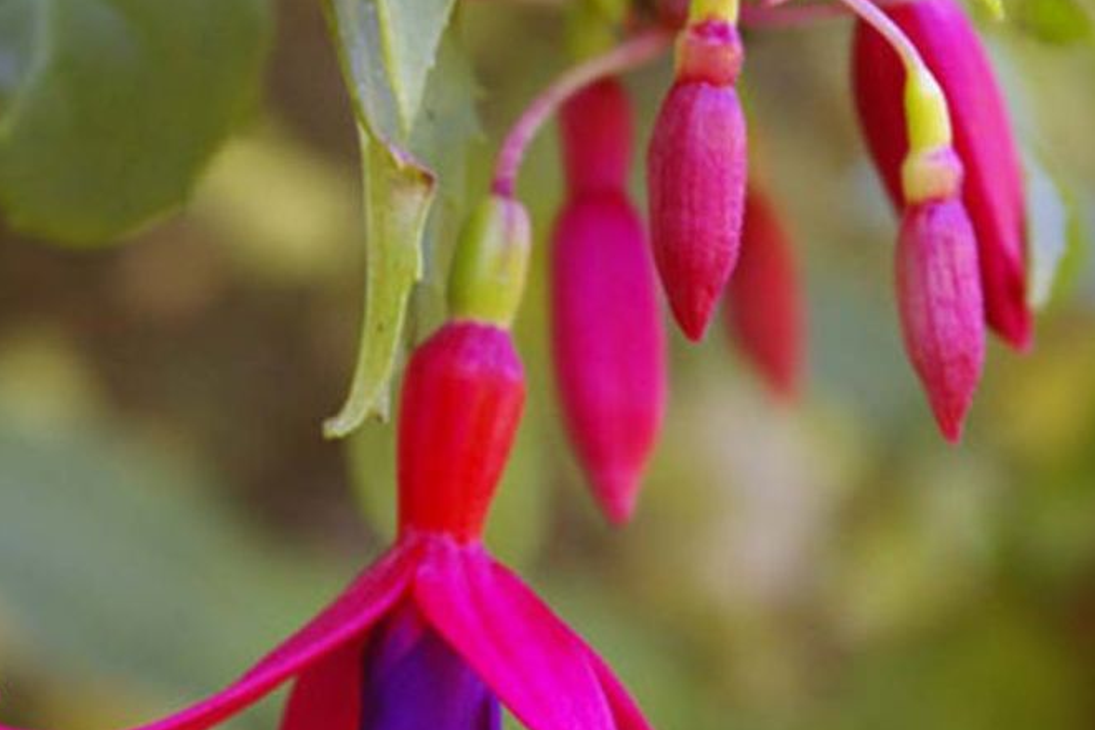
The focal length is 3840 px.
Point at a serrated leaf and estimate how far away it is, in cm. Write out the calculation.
Position in the image: (384, 272)
Edges: (351, 431), (401, 153)
Size in the image = √((401 - 351)² + (431 - 153)²) = 282 px
Real size ≈ 1.5 cm
Depth = focal length · real size / size in the image = 3840 · 1.5 / 282 = 20.4 cm
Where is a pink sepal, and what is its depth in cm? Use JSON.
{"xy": [187, 722], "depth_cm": 19.6}
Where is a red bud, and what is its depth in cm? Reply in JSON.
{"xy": [971, 139], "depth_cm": 21.7}
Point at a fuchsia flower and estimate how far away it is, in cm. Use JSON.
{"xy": [420, 684], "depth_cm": 20.6}
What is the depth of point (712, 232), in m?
0.200
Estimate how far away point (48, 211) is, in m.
0.236
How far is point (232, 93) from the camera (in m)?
0.240
